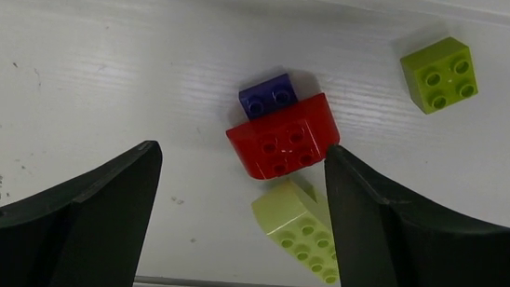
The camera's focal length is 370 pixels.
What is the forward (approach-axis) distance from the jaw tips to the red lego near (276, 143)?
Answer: The red lego near (276, 143): 33 millimetres.
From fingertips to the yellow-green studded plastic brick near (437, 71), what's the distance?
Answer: Estimated at 123 millimetres.
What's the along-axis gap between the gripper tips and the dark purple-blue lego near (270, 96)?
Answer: Roughly 59 millimetres ahead of the tips.
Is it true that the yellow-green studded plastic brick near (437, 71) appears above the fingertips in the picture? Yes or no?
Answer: Yes.
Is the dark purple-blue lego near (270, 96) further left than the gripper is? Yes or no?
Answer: No.
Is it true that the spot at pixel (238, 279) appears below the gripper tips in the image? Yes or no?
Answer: Yes.
